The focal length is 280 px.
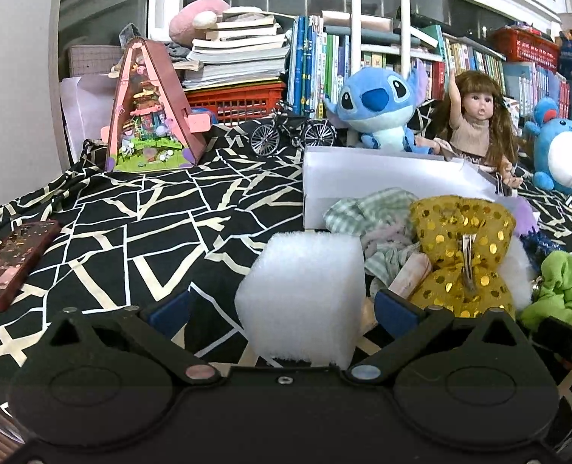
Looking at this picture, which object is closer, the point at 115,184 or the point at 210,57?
the point at 115,184

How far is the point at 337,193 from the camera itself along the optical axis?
356 millimetres

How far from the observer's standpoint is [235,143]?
0.550 m

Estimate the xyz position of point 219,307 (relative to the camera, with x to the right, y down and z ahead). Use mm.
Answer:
(-45, 51, 181)

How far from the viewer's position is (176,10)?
0.614 m

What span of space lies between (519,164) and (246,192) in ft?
2.111

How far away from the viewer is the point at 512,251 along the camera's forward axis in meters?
0.178

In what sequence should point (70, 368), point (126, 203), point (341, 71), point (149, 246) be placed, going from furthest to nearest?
1. point (341, 71)
2. point (126, 203)
3. point (149, 246)
4. point (70, 368)

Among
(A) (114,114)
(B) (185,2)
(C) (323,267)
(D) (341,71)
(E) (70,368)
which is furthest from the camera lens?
(B) (185,2)

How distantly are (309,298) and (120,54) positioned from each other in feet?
2.398

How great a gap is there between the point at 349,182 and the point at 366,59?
353 mm

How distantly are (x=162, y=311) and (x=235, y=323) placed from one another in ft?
0.254

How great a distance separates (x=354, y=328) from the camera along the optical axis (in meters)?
0.146

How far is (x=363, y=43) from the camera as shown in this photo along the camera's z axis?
1.647 ft

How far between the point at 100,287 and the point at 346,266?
0.191 meters

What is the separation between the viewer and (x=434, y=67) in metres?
0.504

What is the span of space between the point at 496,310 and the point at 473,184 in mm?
424

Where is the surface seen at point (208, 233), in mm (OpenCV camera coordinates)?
(-77, 2, 272)

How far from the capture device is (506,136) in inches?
16.88

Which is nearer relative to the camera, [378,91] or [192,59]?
[378,91]

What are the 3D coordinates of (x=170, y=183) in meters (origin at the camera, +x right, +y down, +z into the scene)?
(-0.177, -0.074, 0.401)

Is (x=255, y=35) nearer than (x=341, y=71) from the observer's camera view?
Yes

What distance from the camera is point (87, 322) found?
0.069 m
